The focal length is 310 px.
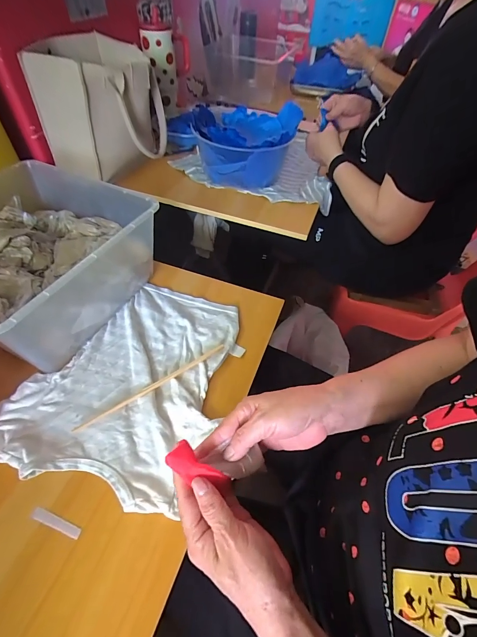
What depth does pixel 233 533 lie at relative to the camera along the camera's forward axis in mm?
262

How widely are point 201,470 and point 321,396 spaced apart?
0.445ft

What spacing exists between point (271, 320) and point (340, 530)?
12.00 inches

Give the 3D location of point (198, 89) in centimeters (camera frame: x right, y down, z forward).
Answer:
(-15.5, -88.4, 119.2)

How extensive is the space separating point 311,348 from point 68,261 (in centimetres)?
62.6

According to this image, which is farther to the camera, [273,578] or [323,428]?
[323,428]

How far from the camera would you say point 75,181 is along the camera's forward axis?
573 millimetres

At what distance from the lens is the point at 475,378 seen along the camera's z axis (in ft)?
0.736

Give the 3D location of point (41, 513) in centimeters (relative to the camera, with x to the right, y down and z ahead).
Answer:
(-21.9, 21.6, 34.3)

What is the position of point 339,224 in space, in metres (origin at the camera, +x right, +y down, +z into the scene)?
(0.242, -0.225, 0.741)

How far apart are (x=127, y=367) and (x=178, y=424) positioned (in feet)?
0.397

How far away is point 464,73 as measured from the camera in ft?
1.760

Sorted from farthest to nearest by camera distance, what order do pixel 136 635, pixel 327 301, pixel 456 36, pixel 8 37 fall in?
pixel 327 301 > pixel 8 37 > pixel 456 36 > pixel 136 635

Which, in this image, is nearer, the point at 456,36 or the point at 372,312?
the point at 456,36

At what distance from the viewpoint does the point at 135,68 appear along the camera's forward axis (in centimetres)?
56.8

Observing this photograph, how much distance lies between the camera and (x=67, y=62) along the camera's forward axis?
20.89 inches

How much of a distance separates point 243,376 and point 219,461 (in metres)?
0.160

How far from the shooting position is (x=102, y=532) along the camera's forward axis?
332mm

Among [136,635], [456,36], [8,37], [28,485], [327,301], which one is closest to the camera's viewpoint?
[136,635]

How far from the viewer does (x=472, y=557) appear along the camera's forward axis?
0.177 meters

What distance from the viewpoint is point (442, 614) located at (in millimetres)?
176

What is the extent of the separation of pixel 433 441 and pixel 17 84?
2.839 feet

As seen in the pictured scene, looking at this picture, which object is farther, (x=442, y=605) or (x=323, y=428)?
(x=323, y=428)
